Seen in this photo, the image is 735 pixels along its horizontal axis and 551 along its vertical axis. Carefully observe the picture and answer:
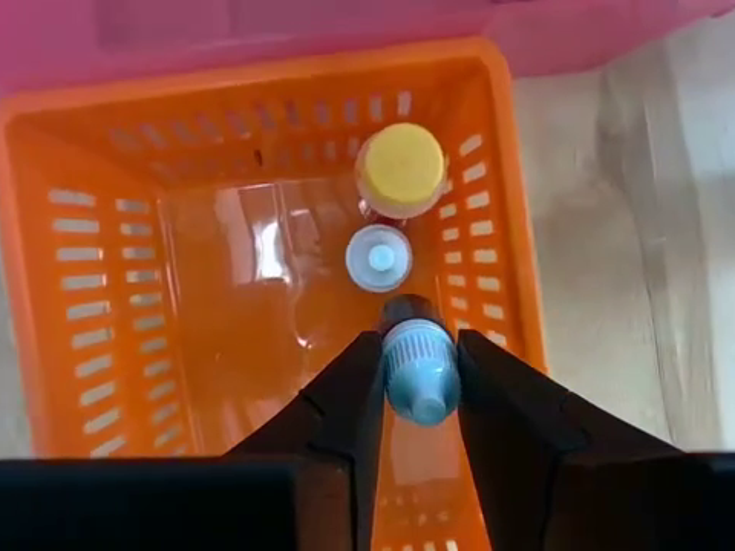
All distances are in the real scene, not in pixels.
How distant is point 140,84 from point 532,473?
0.347 feet

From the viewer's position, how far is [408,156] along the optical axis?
0.320 ft

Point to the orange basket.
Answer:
(48, 306)

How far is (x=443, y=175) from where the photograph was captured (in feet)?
0.322

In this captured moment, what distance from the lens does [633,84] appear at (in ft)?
0.536

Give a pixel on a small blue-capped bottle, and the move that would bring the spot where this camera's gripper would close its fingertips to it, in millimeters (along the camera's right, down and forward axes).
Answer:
(420, 375), offset (-4, 1, -16)

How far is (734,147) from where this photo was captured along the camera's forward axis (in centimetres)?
16.4

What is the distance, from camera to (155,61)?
0.161 meters

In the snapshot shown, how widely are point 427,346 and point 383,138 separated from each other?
0.042m

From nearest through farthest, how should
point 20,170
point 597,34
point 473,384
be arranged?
point 473,384
point 20,170
point 597,34

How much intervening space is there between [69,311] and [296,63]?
0.078 meters

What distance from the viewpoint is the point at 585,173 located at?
6.48 inches

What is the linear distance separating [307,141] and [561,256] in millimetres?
92

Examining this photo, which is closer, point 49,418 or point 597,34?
point 49,418

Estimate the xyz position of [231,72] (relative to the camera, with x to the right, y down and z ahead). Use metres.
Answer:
(-0.029, -0.043, 0.107)

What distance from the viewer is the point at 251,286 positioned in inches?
6.41

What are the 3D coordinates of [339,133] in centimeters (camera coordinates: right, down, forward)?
(-0.8, -3.8, 13.5)

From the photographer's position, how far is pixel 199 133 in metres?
0.126

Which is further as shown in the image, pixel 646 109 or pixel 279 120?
pixel 646 109
